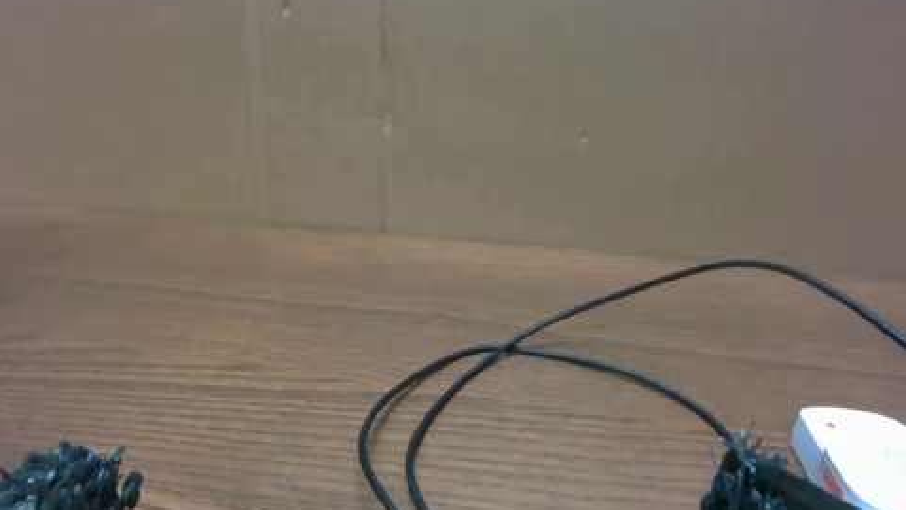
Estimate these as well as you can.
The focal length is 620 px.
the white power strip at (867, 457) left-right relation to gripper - right
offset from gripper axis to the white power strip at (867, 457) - 212 millimetres right, then 136 millimetres down
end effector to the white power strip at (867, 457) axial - 151 millimetres
